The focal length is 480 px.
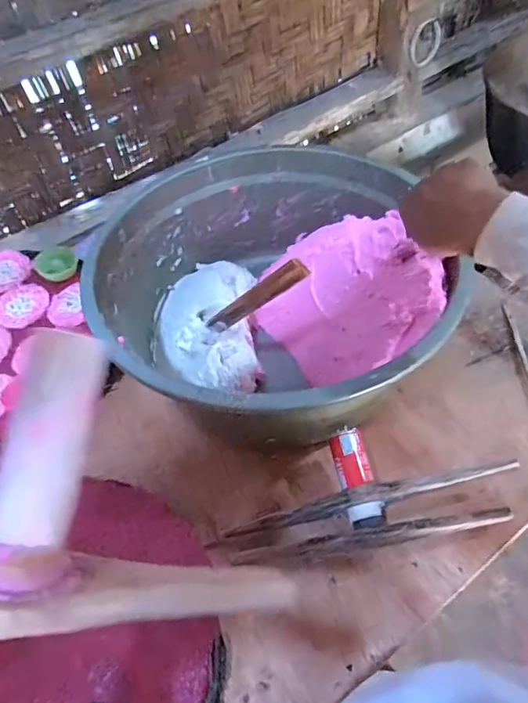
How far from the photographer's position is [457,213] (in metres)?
0.35

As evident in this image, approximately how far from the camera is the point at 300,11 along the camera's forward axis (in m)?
0.98

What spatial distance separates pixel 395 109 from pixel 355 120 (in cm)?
10.3

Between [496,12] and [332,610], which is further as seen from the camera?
[496,12]

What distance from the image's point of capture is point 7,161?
2.757 ft

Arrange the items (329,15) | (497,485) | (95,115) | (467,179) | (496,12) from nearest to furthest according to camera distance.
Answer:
(467,179), (497,485), (95,115), (329,15), (496,12)

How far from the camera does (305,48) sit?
1.03m

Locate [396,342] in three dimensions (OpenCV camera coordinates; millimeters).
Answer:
(134, -9, 481)

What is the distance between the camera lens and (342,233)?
23.79 inches

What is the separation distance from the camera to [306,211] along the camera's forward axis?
705 mm

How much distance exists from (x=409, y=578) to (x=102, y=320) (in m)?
0.40

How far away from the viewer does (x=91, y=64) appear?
806 mm

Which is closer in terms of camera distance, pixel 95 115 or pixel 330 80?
pixel 95 115

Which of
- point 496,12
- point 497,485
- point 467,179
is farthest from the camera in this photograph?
point 496,12

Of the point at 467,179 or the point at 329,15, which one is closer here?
the point at 467,179

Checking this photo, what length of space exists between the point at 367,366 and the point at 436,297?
0.10 meters

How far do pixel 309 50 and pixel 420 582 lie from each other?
1.05 meters

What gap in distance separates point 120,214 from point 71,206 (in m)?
0.44

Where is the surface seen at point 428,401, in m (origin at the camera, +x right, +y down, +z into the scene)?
(0.202, 0.062, 0.587)

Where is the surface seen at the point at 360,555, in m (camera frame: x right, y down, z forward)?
(0.098, 0.207, 0.484)

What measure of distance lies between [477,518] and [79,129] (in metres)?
0.87

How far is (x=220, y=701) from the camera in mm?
414

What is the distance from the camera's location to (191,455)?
574mm
